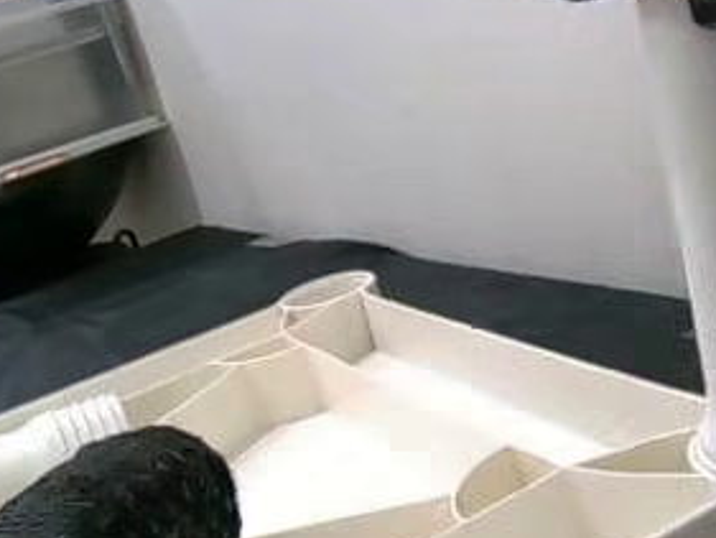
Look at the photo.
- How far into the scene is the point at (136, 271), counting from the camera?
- Roughly 92.1 centimetres
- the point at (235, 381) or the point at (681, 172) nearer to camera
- The point at (681, 172)
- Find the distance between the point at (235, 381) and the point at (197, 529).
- Roughly 39.2 centimetres
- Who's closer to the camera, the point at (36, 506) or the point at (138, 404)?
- The point at (36, 506)
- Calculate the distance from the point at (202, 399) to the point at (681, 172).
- Roughly 27.2 centimetres
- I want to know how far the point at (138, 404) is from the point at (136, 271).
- Roughly 46.9 centimetres
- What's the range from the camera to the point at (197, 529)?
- Roughly 8.9 centimetres
